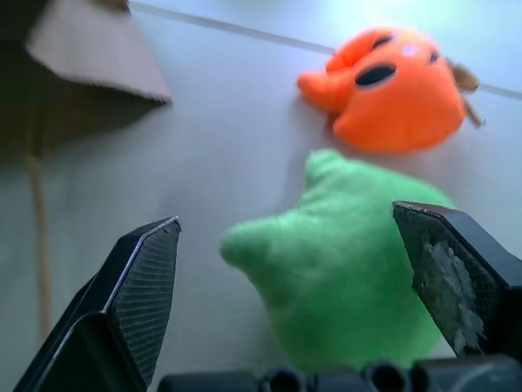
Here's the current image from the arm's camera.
The span of the orange plush toy at (388,85) from edge to edge is 69 millimeters.
The nearer to the camera, of the green plush toy at (327,265) and the orange plush toy at (388,85), is the green plush toy.
